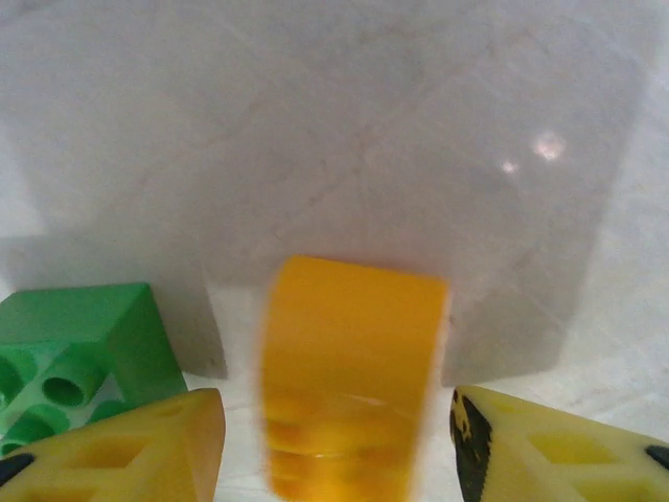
Q1. Q: how far are the fingertips from the yellow-orange brick at (350, 356)?
A: 1.5 cm
B: 2.8 cm
A1. B

Q2. Q: how far are the fingertips from the green brick at (73, 356)?
A: 3.3 cm
B: 5.4 cm
A2. B

